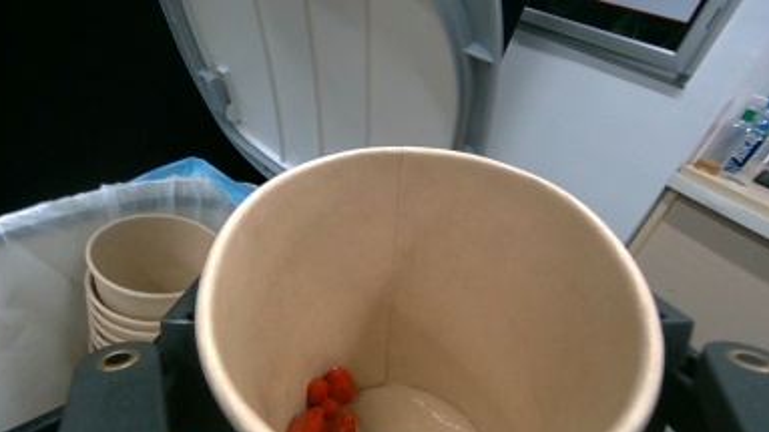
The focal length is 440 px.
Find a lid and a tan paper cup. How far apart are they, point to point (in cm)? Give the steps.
Lid: pixel (328, 77), depth: about 20.8 cm
Tan paper cup: pixel (410, 266), depth: about 12.7 cm
Gap across the image: about 9.1 cm
Depth gap = 20.8 - 12.7 = 8.1 cm
Distance = sqrt(gap across the image^2 + depth gap^2) = sqrt(9.1^2 + 8.1^2) = 12.2 cm
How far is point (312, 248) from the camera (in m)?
0.104
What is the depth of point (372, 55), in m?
0.181
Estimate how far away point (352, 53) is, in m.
0.188
